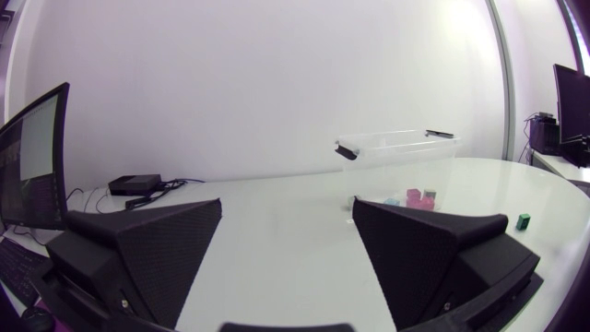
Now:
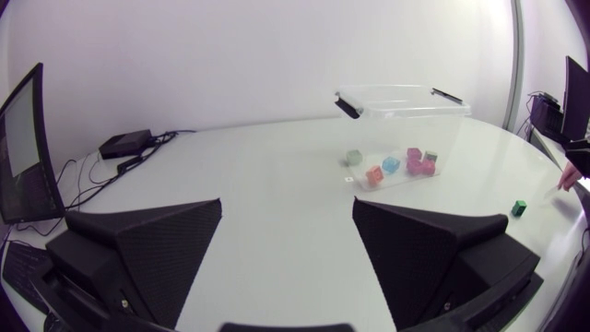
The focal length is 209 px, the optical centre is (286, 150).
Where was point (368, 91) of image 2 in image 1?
[365, 139]
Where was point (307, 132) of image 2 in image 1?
[311, 184]
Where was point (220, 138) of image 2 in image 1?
[228, 188]
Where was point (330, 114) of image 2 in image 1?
[332, 169]
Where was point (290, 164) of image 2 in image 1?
[295, 211]
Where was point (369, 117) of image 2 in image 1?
[365, 156]
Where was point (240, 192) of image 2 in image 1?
[245, 233]
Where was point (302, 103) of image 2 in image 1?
[307, 158]
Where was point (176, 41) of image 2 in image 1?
[191, 93]
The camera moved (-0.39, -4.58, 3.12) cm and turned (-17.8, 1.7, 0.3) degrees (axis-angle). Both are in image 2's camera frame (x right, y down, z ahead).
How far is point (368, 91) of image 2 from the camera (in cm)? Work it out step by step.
Match in image 1: (365, 139)
Lens distortion: too large to triangulate
Estimated depth ≈ 45.3 cm
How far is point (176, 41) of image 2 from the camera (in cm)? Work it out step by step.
Match in image 1: (191, 93)
Lens distortion: too large to triangulate
Estimated depth ≈ 59.0 cm
